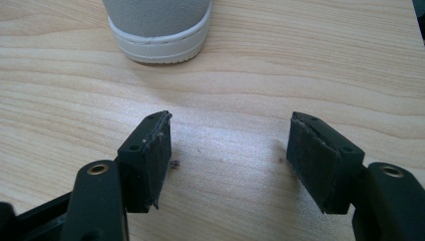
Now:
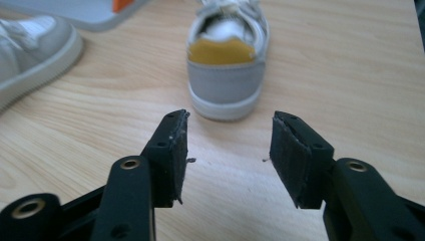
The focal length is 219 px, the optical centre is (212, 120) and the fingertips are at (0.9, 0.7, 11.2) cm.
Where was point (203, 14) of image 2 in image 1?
out of view
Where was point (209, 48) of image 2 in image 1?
out of view
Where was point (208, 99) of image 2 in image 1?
[140, 36]
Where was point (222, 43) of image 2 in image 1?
out of view
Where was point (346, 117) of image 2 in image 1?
[320, 50]
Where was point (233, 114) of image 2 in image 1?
[175, 55]
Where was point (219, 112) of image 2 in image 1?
[155, 53]
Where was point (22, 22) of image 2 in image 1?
out of view
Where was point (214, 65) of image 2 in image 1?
out of view
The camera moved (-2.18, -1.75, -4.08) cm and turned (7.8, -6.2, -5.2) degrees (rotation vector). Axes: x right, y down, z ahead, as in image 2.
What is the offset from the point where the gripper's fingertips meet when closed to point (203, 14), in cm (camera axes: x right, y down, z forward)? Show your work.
Match in image 1: out of view, so can't triangulate
Depth by eye ≈ 16.9 cm
Right of the camera = (x − centre x) × depth / focal length = (203 − 212) × 16.9 / 219 = -0.7 cm
Down from the camera = (y − centre y) × depth / focal length = (14 − 120) × 16.9 / 219 = -8.2 cm
Offset = (right, down, depth) − fingertips = (-0.7, -8.2, 16.9) − (0.9, 0.7, 11.2) = (-1.6, -8.9, 5.7) cm
Would the fingertips close on that exact spot? no
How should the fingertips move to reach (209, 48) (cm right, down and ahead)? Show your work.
Match in image 1: out of view, so can't triangulate
Depth by eye ≈ 13.6 cm
Right of the camera = (x − centre x) × depth / focal length = (209 − 212) × 13.6 / 219 = -0.2 cm
Down from the camera = (y − centre y) × depth / focal length = (48 − 120) × 13.6 / 219 = -4.5 cm
Offset = (right, down, depth) − fingertips = (-0.2, -4.5, 13.6) − (0.9, 0.7, 11.2) = (-1.1, -5.2, 2.4) cm
Would the fingertips close on that exact spot? no
